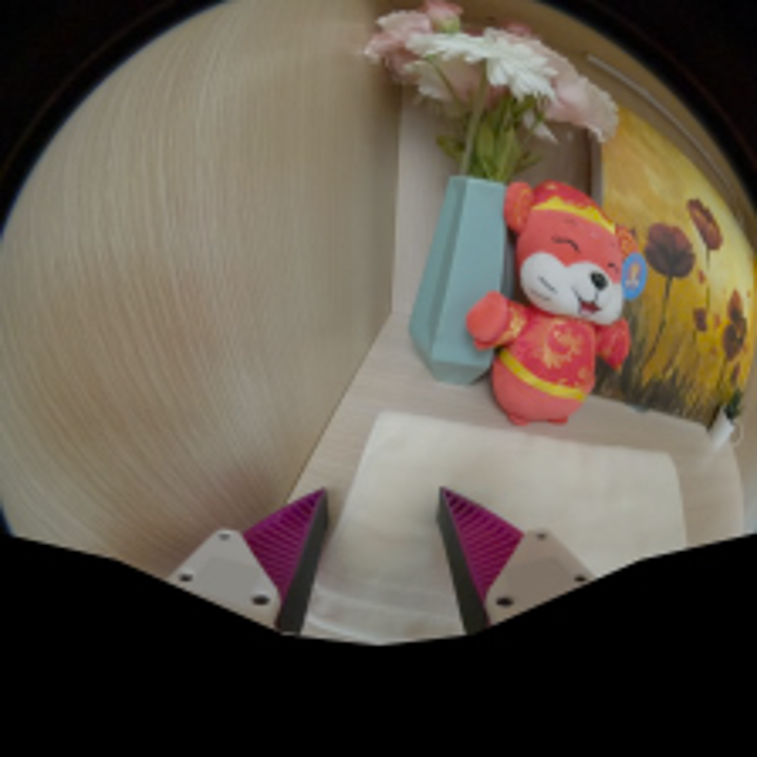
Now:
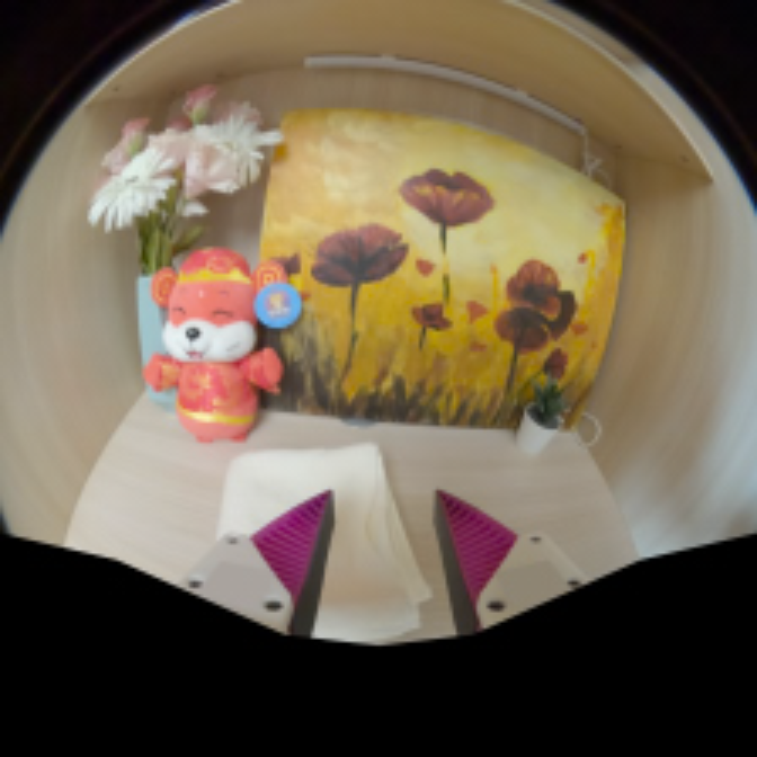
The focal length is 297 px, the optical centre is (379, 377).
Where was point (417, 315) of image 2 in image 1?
[694, 316]
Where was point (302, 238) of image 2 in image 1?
[637, 216]
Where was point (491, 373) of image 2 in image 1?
[713, 375]
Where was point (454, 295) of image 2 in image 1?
[710, 305]
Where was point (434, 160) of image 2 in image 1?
[696, 191]
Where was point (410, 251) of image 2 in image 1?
[696, 260]
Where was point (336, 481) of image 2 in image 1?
[659, 465]
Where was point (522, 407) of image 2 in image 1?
[719, 406]
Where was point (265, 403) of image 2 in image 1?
hidden
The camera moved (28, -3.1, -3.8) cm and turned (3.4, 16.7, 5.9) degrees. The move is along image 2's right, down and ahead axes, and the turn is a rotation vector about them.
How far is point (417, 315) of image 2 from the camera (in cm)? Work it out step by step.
In image 1: (694, 316)
Lens distortion: too large to triangulate
Estimated depth ≈ 33.4 cm
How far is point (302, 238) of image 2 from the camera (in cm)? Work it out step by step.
In image 1: (637, 216)
Lens distortion: too large to triangulate
Estimated depth ≈ 29.4 cm
